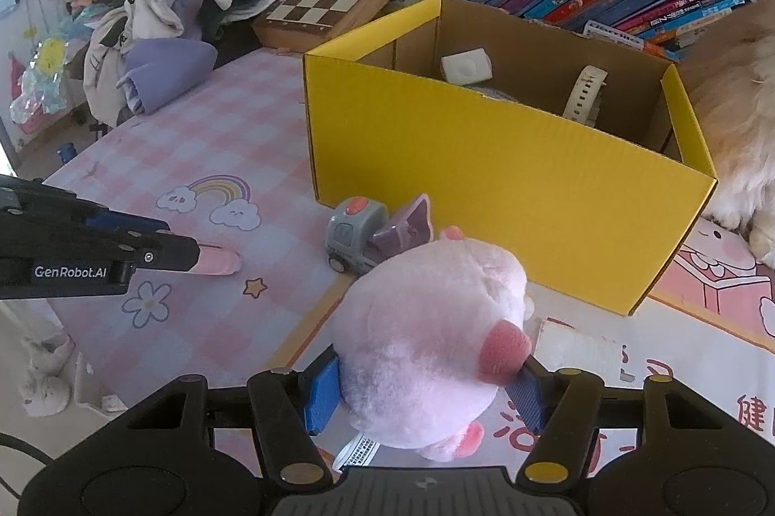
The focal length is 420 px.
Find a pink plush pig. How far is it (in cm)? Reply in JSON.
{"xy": [432, 351], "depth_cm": 11.5}
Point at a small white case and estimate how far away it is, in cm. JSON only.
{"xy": [465, 65], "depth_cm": 33.8}
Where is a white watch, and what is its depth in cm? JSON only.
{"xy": [585, 93], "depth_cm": 31.4}
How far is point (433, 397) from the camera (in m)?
0.115
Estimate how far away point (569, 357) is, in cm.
20.0
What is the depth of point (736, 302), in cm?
26.8
